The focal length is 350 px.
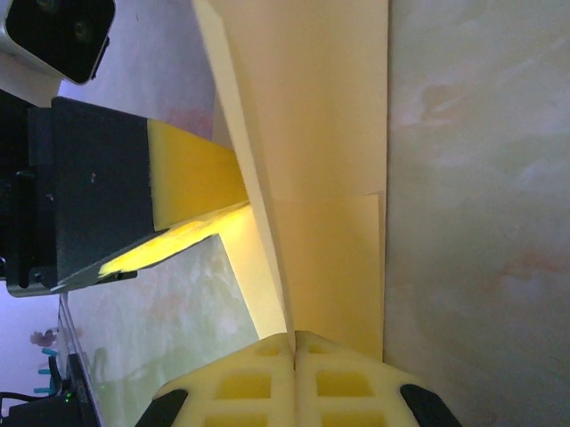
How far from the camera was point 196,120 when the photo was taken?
0.180m

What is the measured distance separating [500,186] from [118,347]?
1.003 ft

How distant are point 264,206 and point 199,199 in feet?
0.068

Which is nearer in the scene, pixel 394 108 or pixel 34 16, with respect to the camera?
pixel 394 108

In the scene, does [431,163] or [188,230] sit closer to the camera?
[431,163]

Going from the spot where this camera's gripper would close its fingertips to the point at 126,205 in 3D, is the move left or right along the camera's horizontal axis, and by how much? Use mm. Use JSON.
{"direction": "left", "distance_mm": 50}

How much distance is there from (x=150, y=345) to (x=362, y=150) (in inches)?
7.66

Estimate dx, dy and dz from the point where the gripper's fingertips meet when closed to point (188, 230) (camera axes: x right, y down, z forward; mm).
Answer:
(-36, -31, 27)

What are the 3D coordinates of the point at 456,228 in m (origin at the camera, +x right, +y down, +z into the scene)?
(0.035, 0.003, 0.072)

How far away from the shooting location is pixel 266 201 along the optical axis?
0.374 feet

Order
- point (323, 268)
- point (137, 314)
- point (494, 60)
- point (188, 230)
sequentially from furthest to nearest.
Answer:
point (137, 314) → point (188, 230) → point (323, 268) → point (494, 60)

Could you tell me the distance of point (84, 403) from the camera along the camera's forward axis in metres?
0.365

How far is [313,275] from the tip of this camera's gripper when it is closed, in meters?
0.021

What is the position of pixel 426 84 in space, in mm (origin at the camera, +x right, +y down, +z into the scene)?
(32, -30, 79)

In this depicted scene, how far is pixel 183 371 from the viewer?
0.177 metres

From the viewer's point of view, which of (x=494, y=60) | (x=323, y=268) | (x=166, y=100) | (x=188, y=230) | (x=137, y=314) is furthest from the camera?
(x=137, y=314)

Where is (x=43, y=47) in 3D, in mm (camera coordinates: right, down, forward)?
(-94, -64, 133)

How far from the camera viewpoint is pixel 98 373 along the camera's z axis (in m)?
0.342

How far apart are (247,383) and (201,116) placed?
5.42 inches

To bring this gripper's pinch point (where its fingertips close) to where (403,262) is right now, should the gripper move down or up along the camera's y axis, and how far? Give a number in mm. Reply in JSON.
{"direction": "up", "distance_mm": 25}

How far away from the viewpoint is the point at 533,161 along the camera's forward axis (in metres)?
0.062

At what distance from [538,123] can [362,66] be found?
0.046m

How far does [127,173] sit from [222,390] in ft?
0.225

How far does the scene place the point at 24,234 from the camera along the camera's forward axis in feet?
0.370

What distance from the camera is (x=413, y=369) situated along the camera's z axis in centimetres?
7.8

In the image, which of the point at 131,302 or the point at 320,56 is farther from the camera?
the point at 131,302

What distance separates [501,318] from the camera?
0.064m
